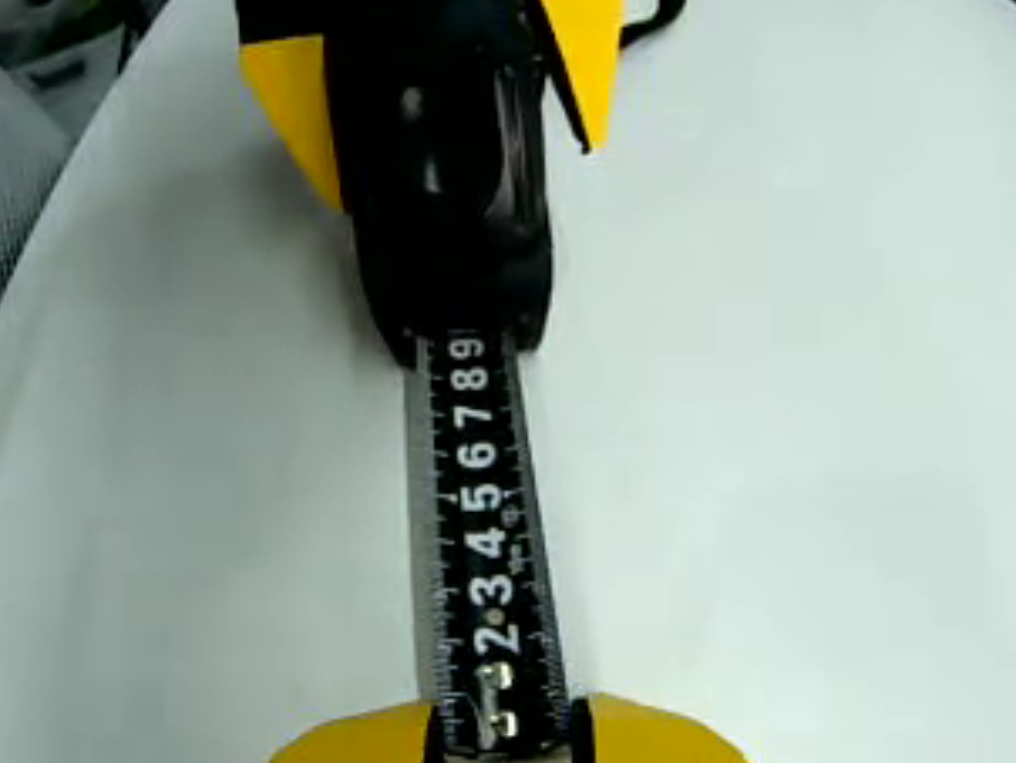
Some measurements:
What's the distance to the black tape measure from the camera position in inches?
5.1 inches
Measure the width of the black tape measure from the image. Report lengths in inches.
0.8 inches
